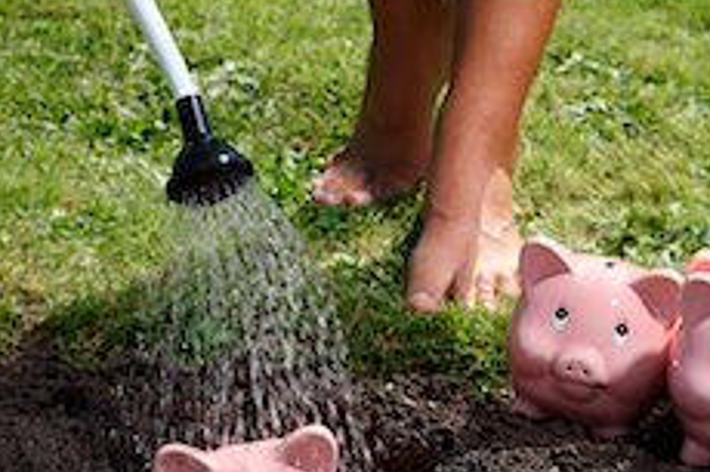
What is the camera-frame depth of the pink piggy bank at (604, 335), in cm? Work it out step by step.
Edges: (610, 258), (568, 421)
Real size across the view: about 15.2 cm
Size in the image = sqrt((610 - 568)^2 + (421 - 258)^2) = 168 px
Focal length: about 2660 px
Distance from the camera = focal length * real size / size in the image = 2660 * 15.2 / 168 = 240.7 cm
